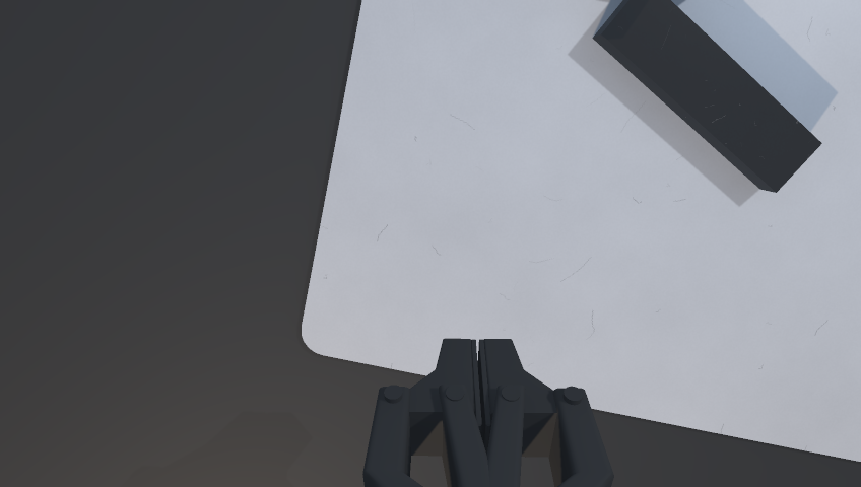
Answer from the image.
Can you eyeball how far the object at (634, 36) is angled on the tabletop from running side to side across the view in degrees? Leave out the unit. 38
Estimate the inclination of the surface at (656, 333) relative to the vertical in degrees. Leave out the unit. 90
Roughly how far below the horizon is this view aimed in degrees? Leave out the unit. 77
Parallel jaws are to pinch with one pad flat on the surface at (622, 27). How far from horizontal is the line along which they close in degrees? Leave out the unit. 90
